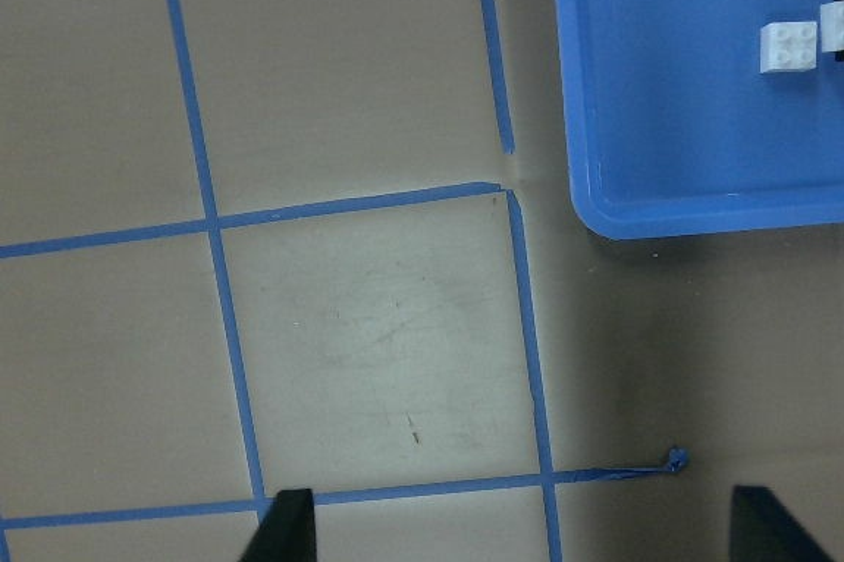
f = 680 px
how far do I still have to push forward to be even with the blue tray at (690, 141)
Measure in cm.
36.3
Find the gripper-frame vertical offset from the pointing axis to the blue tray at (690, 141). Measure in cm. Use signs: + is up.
+9.9
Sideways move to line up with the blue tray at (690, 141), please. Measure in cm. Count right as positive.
+14.7
